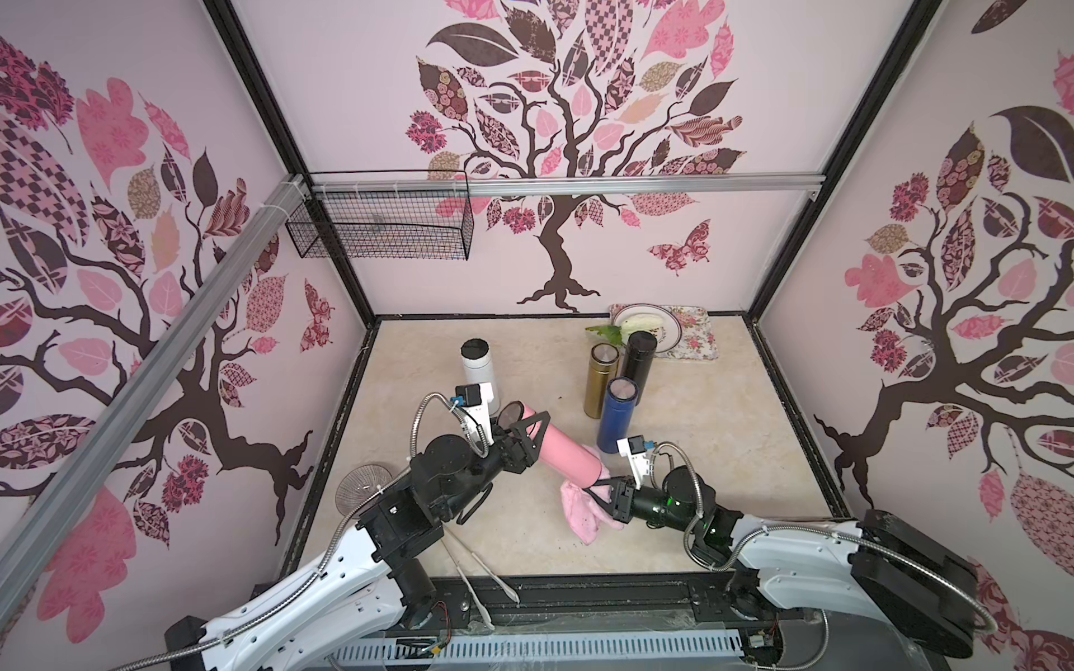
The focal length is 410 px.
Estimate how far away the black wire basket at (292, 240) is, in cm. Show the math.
True size ≈ 8.0 cm
Opposite edges: (285, 222), (300, 259)
Apparent size = √((300 - 285)² + (259 - 222)²) = 40 px
Distance from the camera = focal length × true size / apparent size = 410 × 8.0 / 40 = 82.0 cm
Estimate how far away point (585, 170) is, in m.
0.947
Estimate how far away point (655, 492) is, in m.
0.702
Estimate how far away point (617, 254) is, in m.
1.135
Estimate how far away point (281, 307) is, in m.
0.863
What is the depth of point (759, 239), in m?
1.111
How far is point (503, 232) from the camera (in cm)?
106.7
